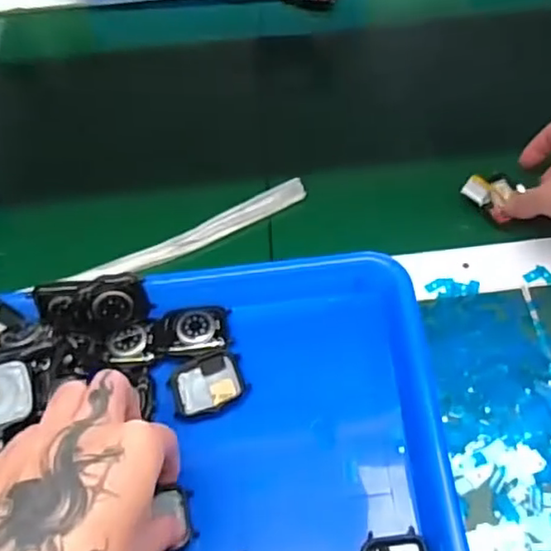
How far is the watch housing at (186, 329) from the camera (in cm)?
41.0
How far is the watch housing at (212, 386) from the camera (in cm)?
39.3
